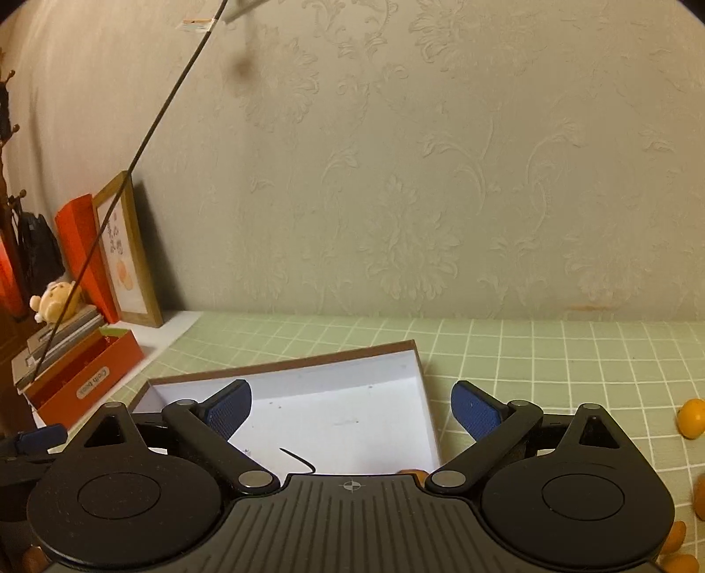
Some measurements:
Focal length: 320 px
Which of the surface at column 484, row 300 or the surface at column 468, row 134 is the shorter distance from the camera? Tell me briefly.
Pretty sure it's the surface at column 468, row 134.
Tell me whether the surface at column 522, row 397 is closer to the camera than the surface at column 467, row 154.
Yes
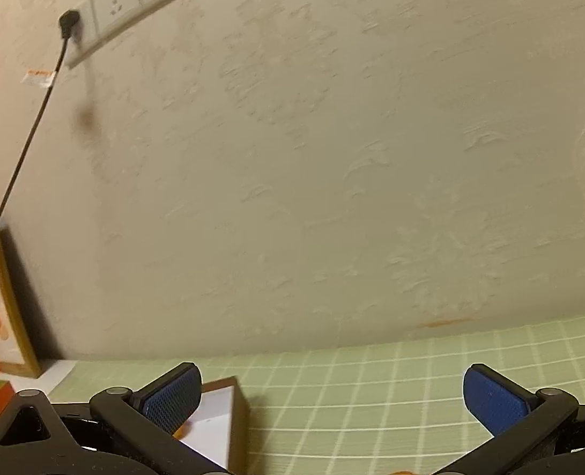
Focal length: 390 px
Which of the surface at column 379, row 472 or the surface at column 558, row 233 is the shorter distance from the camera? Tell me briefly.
Pretty sure it's the surface at column 379, row 472.
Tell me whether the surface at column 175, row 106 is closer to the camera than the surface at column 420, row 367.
No
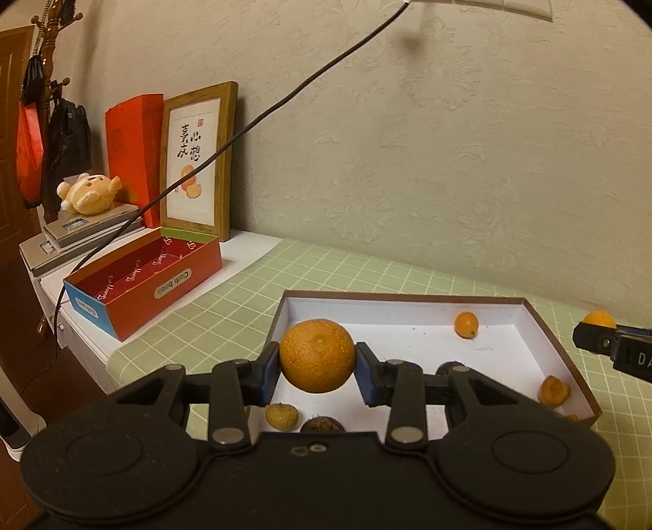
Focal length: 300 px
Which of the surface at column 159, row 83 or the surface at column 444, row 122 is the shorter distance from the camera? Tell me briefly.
Pretty sure it's the surface at column 444, row 122.
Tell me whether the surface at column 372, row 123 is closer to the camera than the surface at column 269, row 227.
Yes
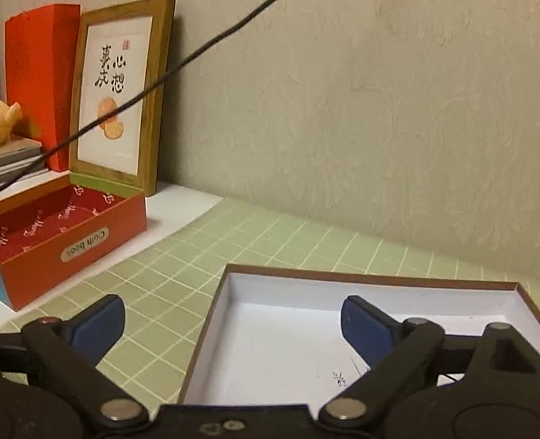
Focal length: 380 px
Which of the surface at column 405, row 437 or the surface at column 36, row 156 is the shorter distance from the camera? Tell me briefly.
Pretty sure it's the surface at column 405, row 437.
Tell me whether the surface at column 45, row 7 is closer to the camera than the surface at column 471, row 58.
No
